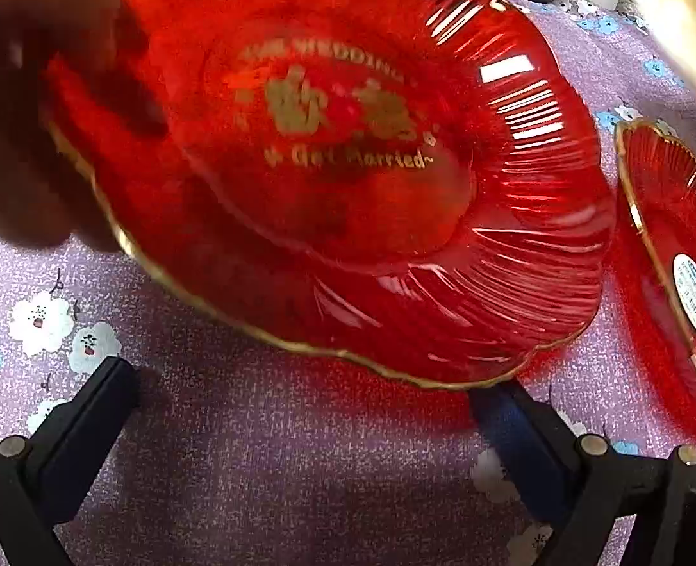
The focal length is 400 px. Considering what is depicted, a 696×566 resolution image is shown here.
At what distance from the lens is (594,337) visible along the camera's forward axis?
12.9cm

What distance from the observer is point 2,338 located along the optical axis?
0.099 metres

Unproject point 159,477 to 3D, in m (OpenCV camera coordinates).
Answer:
(-0.052, 0.058, 0.094)

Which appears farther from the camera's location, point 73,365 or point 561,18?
point 561,18

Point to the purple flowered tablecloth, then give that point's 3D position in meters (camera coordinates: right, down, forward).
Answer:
[280, 506], at (-0.017, 0.062, 0.096)

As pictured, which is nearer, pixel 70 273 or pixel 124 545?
pixel 124 545

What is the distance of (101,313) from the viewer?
0.370ft

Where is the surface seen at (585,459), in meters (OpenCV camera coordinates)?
(0.051, 0.038, 0.066)

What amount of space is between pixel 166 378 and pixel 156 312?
0.075 feet

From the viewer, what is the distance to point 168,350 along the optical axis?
11.2 cm

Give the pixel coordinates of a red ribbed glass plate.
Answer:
(344,160)

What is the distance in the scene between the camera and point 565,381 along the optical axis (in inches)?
4.73

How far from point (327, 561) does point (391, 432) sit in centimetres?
4.3

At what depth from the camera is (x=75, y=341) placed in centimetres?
10.7

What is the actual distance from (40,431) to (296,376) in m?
0.073

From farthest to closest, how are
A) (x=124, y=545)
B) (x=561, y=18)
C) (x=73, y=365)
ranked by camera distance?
(x=561, y=18), (x=73, y=365), (x=124, y=545)

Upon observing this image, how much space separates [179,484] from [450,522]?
3.07 inches

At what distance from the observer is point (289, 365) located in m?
0.115

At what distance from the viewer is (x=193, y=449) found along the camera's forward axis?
10.0 centimetres
